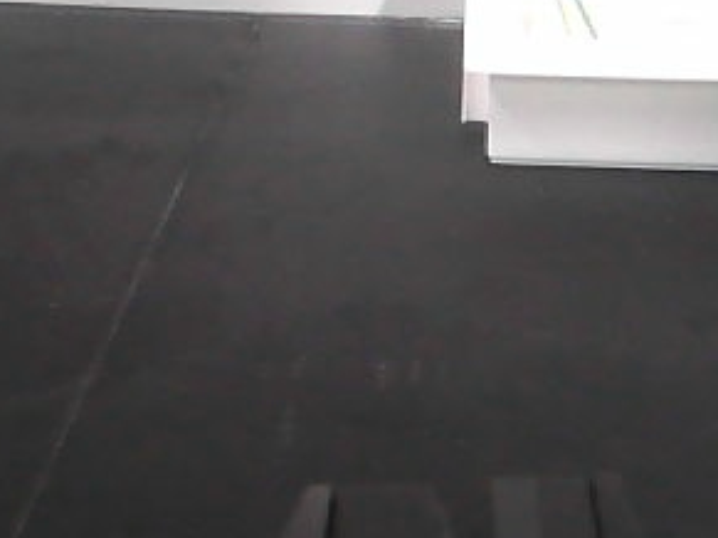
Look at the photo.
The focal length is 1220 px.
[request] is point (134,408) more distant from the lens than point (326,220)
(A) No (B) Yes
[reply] (A)
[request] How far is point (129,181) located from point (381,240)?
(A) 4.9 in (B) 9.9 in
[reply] (A)
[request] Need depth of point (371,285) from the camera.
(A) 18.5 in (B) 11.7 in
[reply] (A)
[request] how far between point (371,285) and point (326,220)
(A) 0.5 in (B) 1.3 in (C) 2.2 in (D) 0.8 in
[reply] (C)
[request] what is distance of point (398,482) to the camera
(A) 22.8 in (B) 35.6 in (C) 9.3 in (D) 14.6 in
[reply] (D)
